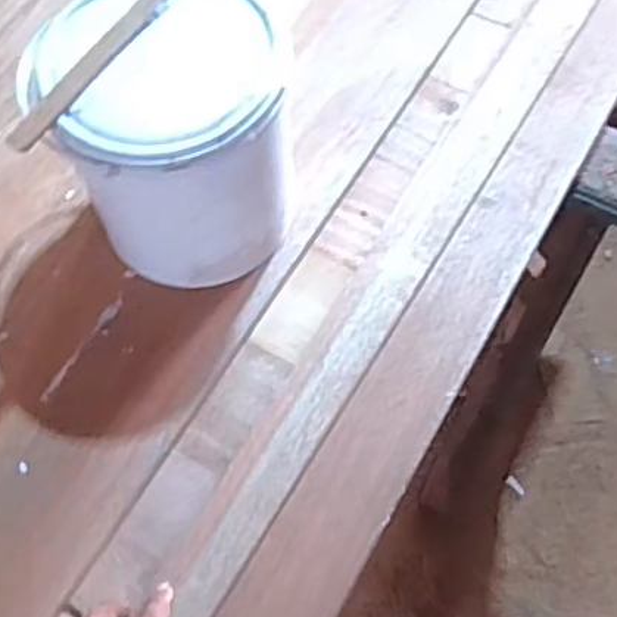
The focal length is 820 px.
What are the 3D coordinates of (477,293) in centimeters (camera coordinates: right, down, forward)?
(14.5, -1.3, 70.8)

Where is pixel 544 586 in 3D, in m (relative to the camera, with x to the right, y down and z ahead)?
(0.378, 0.446, 1.351)

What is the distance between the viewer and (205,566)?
0.616m

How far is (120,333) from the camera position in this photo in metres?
0.700

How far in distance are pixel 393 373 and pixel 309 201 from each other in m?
0.178

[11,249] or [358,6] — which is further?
[358,6]

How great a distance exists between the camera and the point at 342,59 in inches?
31.79

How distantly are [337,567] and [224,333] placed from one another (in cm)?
21.1

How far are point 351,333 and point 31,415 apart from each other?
0.880 ft

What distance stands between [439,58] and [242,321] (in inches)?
13.57

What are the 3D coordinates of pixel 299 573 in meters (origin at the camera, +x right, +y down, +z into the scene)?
(-0.007, 0.194, 0.614)

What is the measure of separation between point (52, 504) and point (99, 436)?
2.42 inches

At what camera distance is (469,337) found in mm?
693

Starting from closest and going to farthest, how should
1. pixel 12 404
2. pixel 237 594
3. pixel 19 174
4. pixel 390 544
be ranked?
1. pixel 237 594
2. pixel 12 404
3. pixel 19 174
4. pixel 390 544

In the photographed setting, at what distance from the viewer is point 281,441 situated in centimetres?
64.7

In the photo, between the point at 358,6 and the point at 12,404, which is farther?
the point at 358,6

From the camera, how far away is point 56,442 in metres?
0.658

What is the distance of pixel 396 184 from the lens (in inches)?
30.38

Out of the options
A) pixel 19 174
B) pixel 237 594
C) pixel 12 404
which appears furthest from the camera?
pixel 19 174

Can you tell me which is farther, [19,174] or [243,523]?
[19,174]

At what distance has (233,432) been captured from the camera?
668 mm

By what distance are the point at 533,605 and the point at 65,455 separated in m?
0.948

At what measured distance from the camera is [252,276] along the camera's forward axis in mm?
718
